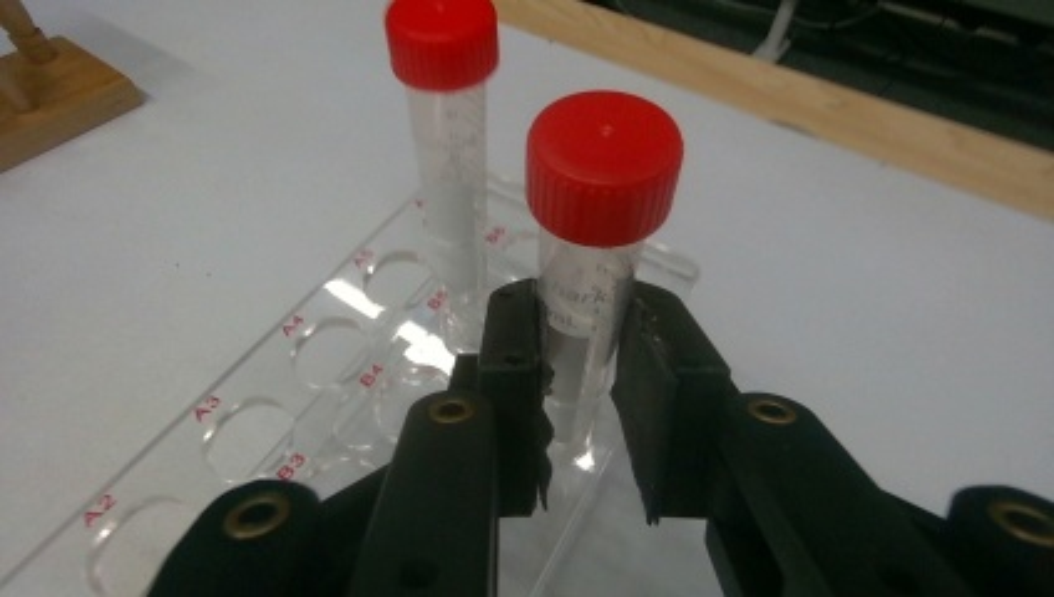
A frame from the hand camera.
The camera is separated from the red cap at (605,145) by 59 millimeters.
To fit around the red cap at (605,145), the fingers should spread 16 millimeters.
